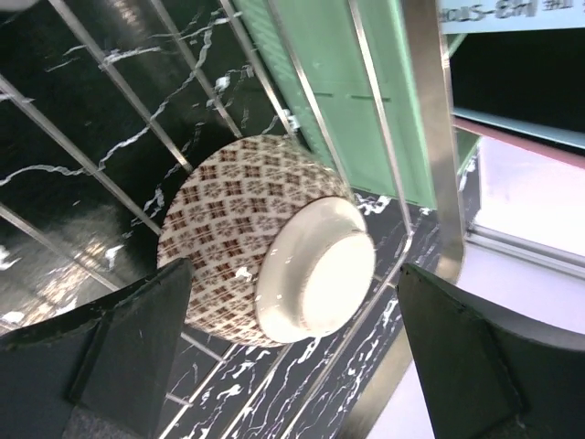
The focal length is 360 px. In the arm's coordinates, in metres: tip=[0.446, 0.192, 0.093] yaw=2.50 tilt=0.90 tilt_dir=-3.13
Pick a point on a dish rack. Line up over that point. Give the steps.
Dish rack: pixel (430, 55)
Going straight down, the gripper lands at: (291, 270)
Error right in the image ~ 0.044 m
Error up in the image ~ 0.082 m
Image right, in the arm's axes = (cos(yaw), sin(yaw)) = (cos(2.50), sin(2.50)) = (-0.801, 0.598)
Image up, in the arm's axes = (-sin(yaw), cos(yaw)) = (-0.598, -0.801)
Move = error right * image right + error up * image up = 0.044 * (-0.801, 0.598) + 0.082 * (-0.598, -0.801) = (-0.084, -0.039) m
Goal = tip + move = (0.446, 0.192) + (-0.084, -0.039) = (0.362, 0.153) m
Distance to move = sqrt((-0.084)**2 + (-0.039)**2) = 0.093 m
Already lined up (within 0.02 m)? 0.093 >= 0.02, so no
